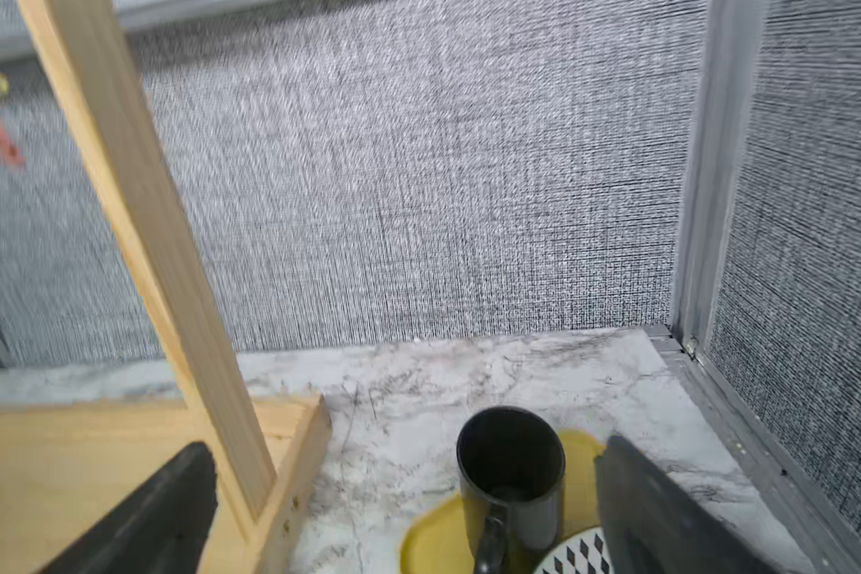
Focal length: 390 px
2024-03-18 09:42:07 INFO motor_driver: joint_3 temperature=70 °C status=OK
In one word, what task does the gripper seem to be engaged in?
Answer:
Grasping
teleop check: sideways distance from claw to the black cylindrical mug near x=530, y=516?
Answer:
3.3 inches to the right
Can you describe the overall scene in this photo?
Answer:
A dark mug sits by a yellow item and a black-and-white patterned object on a marble-look surface, with a light wooden frame to the left. Grey woven-textured panels with metal edging enclose the back and right side. Blurry dark gripper fingers show at the lower left and lower right.
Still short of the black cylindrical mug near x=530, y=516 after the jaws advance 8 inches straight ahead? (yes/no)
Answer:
no
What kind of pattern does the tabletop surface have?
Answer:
The tabletop has a white marble look with grey veins.
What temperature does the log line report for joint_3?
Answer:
70 °C
